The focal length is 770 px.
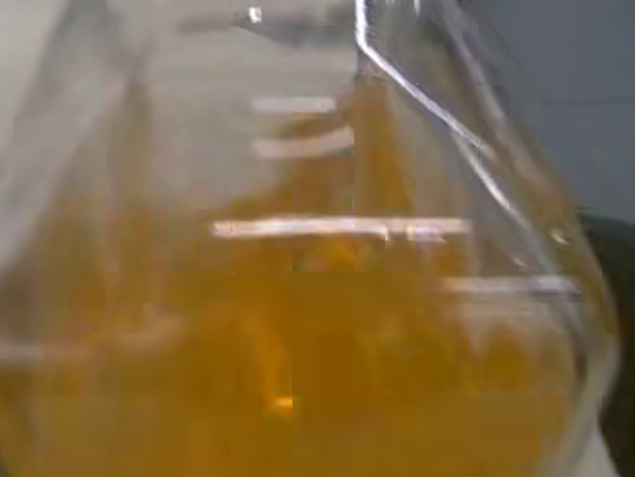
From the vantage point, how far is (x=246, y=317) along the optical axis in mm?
77

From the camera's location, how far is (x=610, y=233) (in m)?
0.082

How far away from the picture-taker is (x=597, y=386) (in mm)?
79

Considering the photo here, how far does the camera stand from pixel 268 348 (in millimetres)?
75
